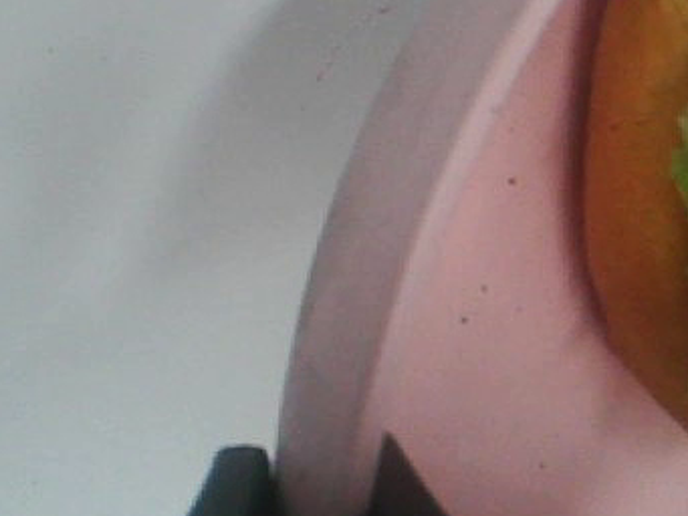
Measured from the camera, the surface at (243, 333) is 23.5 centimeters away.
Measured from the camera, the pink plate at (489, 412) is 13.1 centimeters away.
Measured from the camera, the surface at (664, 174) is 12.5 centimeters away.
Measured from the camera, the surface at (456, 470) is 12.9 centimeters away.
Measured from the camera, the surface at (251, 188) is 22.5 centimeters away.
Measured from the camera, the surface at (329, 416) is 9.2 centimeters away.
